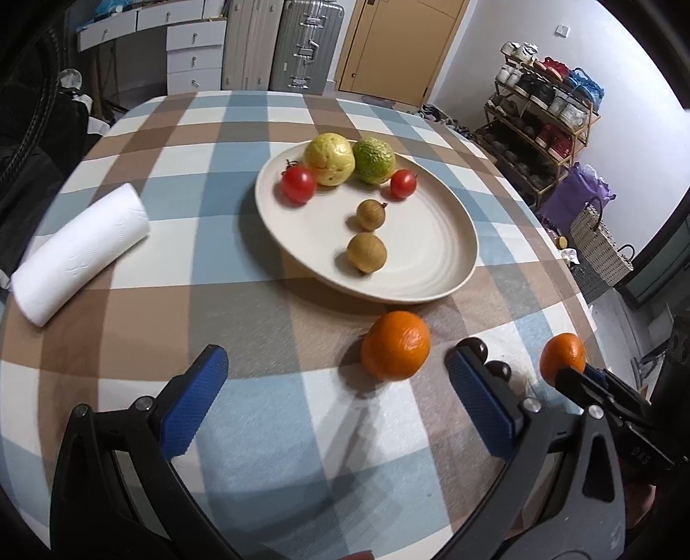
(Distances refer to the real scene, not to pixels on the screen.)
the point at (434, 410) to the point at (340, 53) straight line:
230.4 cm
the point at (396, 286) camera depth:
19.3 cm
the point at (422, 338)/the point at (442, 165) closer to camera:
the point at (422, 338)
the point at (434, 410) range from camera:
14.5 cm
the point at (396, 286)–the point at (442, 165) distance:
26.3 cm
